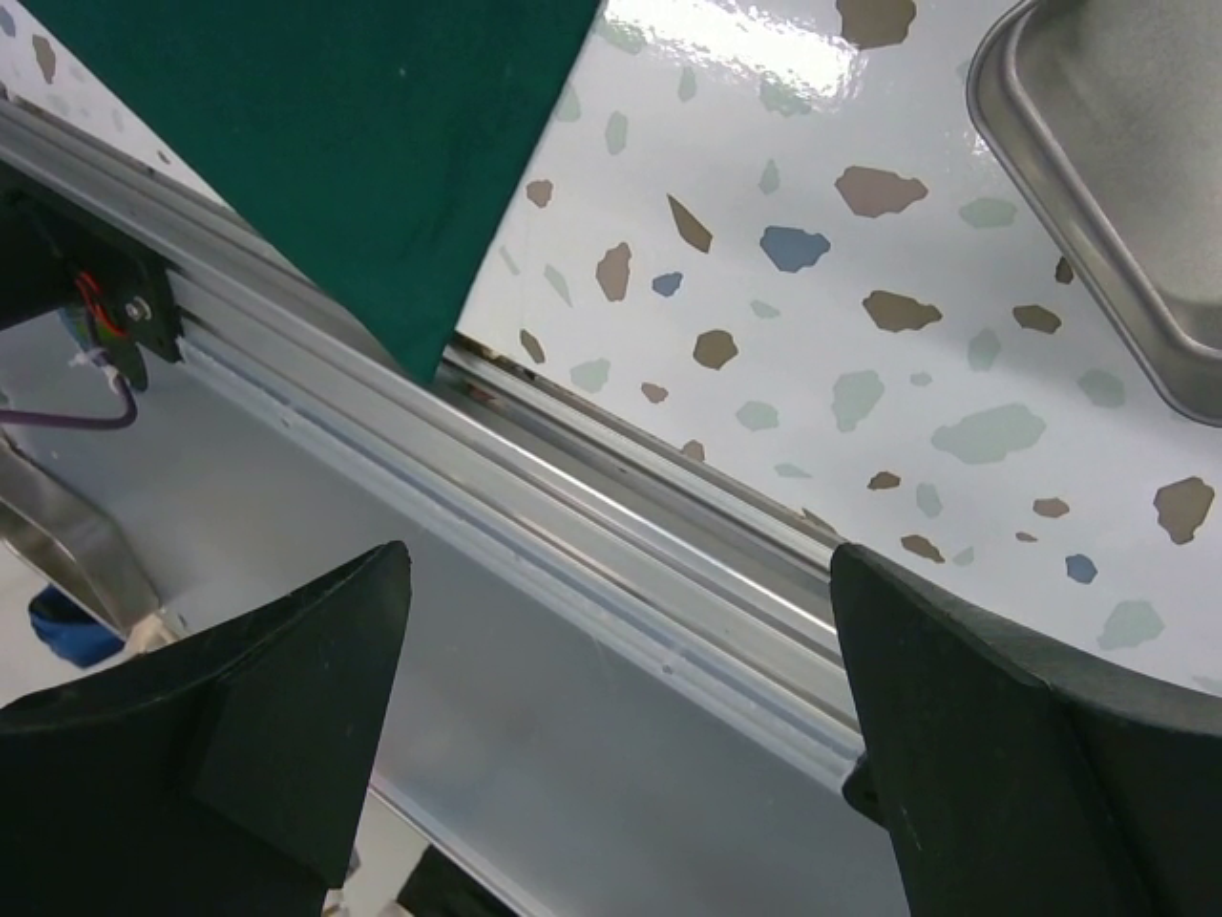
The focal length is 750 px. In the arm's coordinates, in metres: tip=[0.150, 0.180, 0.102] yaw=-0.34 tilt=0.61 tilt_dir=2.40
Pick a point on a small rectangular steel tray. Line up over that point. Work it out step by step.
Small rectangular steel tray: at (1093, 94)
Spot straight below the gripper: (806, 360)
Error right in the image ≈ 0.050 m
Error up in the image ≈ 0.075 m
Image right, in the arm's axes = (cos(yaw), sin(yaw)) = (cos(-0.34), sin(-0.34)) = (0.943, -0.333)
Image up, in the arm's axes = (-sin(yaw), cos(yaw)) = (0.333, 0.943)
Move = error right × image right + error up × image up = 0.050 × (0.943, -0.333) + 0.075 × (0.333, 0.943) = (0.072, 0.054) m
Target = tip + move = (0.150, 0.180) + (0.072, 0.054) = (0.222, 0.234) m
Length of the move = √(0.072² + 0.054²) = 0.090 m
Lined up to begin with (within 0.02 m)? 0.090 ≥ 0.02, so no
